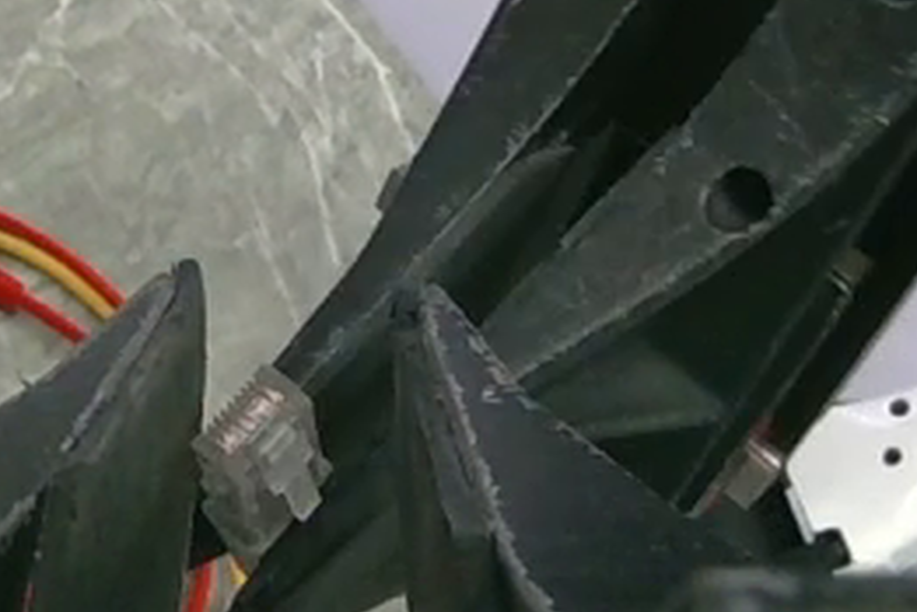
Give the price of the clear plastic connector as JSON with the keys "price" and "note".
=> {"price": null, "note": "The photo doesn't show what the connector cost."}
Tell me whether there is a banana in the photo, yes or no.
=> No, there's no banana.
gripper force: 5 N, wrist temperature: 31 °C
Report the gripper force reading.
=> The gripper force is 5 N.
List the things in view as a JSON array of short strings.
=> ["black gripper fingers", "clear modular cable connector", "red and yellow wires", "grey-green marbled surface", "white part with small holes"]
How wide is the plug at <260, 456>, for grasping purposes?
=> About 0.6 inches.
